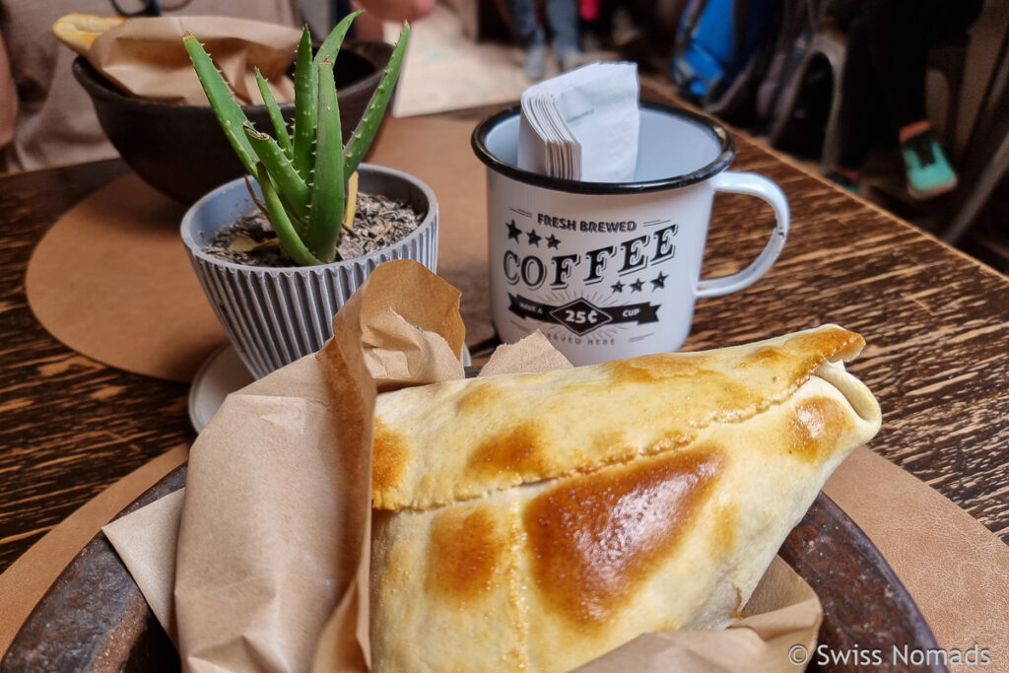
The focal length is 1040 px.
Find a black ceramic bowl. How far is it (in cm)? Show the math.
Pixel: (198, 133)
Opposite edges: (113, 142), (376, 85)
Size in pixels = sqrt((376 - 113)**2 + (142 - 85)**2) = 269 px
True size ~ 13.3 cm
Depth = focal length * true size / size in pixels = 1040 * 13.3 / 269 = 51.4 cm
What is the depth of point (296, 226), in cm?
38.7
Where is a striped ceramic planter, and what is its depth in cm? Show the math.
Pixel: (295, 291)
Opposite edges: (212, 304), (436, 218)
Size in pixels = sqrt((436 - 212)**2 + (304 - 218)**2) = 240 px
True size ~ 9.0 cm
Depth = focal length * true size / size in pixels = 1040 * 9.0 / 240 = 39.0 cm
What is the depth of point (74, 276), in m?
0.52
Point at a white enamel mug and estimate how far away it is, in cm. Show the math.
Pixel: (615, 239)
Opposite edges: (491, 276), (781, 191)
Size in pixels = sqrt((781 - 491)**2 + (276 - 191)**2) = 302 px
True size ~ 12.0 cm
Depth = focal length * true size / size in pixels = 1040 * 12.0 / 302 = 41.3 cm
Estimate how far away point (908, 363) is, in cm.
44.6
